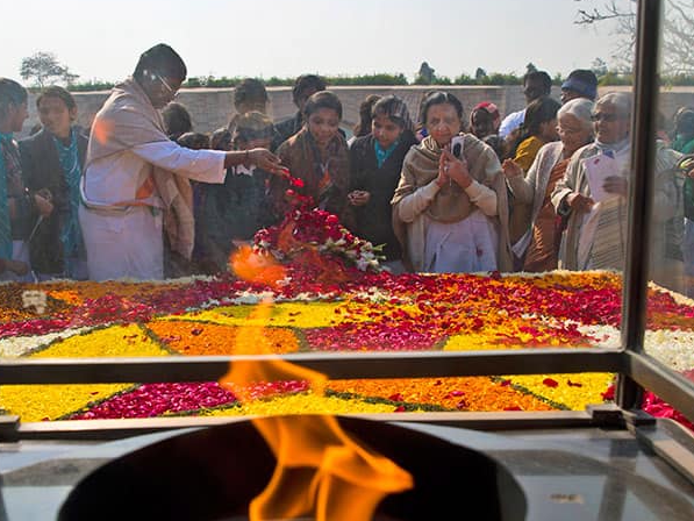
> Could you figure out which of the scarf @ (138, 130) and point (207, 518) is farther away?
scarf @ (138, 130)
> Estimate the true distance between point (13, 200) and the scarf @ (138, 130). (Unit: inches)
33.1
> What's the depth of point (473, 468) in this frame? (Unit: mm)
1612
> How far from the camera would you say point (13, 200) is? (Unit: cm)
503.1
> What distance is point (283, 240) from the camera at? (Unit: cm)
492.1
